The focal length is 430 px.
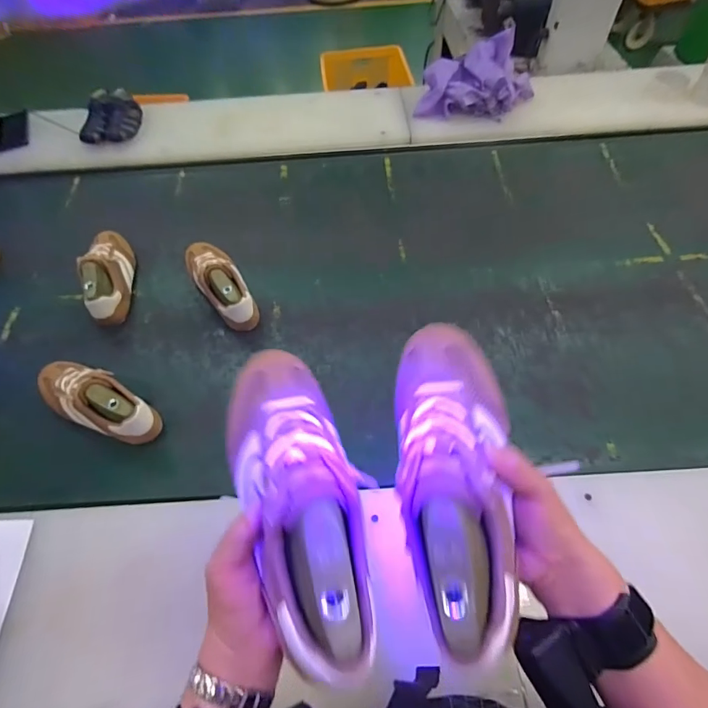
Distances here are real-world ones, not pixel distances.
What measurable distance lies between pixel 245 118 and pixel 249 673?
1234 millimetres

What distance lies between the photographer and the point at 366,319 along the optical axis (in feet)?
2.73

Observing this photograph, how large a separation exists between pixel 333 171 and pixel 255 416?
91.8cm

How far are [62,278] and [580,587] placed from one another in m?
1.04

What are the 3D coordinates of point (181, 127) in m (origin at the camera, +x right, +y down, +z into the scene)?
(-0.460, -0.606, 1.137)

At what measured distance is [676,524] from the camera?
0.57 metres

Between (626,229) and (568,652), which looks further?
(626,229)

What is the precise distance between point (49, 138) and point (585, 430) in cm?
140.6

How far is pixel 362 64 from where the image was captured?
7.824ft

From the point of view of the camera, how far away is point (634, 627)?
288mm

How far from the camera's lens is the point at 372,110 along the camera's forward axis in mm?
1148

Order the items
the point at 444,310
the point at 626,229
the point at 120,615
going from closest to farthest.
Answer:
the point at 120,615 → the point at 444,310 → the point at 626,229

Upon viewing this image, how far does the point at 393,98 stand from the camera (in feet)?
3.87

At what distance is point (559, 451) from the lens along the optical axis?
66.5 centimetres

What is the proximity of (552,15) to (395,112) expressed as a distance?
0.52 metres

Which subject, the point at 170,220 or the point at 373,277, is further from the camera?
the point at 170,220

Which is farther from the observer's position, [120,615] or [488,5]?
[488,5]

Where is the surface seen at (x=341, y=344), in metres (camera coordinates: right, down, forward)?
(-0.022, -0.019, 0.800)

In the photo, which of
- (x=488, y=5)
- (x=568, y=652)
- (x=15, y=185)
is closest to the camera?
(x=568, y=652)

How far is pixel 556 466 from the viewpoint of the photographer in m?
0.33

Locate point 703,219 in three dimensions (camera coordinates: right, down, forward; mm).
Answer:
(750, -291, 911)

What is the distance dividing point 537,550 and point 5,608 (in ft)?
2.15

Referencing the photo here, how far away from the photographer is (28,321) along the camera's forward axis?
2.831 feet
